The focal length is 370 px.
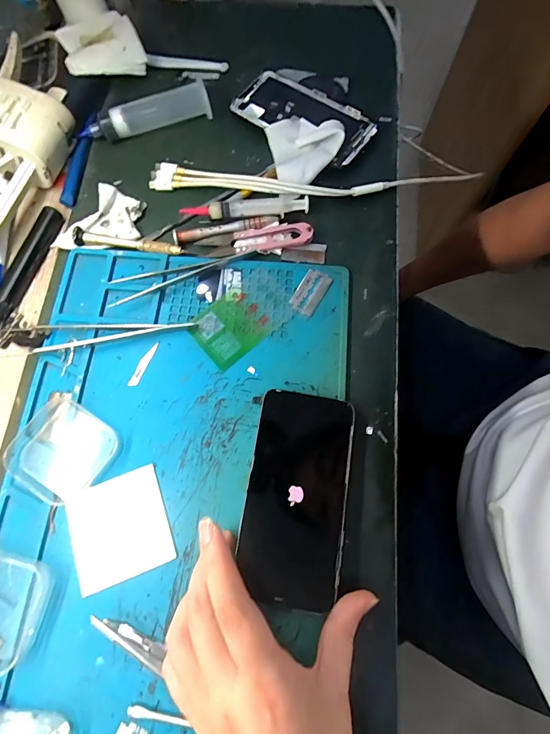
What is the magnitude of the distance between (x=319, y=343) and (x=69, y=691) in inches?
11.42

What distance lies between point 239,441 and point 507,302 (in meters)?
1.154

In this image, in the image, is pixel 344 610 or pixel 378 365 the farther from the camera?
pixel 378 365

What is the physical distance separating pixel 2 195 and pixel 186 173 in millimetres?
164

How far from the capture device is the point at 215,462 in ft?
0.907

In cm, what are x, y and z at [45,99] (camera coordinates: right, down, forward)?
(-20.2, -23.5, 32.2)

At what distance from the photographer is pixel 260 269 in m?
0.322

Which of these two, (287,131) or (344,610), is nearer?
(344,610)

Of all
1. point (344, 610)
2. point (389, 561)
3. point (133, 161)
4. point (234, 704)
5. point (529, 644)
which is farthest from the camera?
point (133, 161)

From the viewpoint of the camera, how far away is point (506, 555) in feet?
1.042

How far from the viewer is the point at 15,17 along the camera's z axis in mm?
367

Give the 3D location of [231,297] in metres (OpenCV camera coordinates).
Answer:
(-0.037, -0.059, 0.315)

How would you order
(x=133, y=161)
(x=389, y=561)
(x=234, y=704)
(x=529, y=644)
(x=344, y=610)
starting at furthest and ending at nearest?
(x=133, y=161) > (x=529, y=644) > (x=389, y=561) > (x=344, y=610) > (x=234, y=704)

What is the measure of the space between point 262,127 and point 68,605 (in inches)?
16.96

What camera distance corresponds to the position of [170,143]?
0.367 meters

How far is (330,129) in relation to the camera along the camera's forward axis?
1.103 ft

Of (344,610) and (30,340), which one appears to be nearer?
(344,610)

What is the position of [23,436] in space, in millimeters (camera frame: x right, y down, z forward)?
(-192, 53, 279)

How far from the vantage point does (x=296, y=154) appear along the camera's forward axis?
0.349m

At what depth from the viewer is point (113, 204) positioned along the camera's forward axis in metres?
0.344

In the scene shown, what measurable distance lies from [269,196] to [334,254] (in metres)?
0.081

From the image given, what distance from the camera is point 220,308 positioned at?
312 mm

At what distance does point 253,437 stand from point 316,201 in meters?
0.219
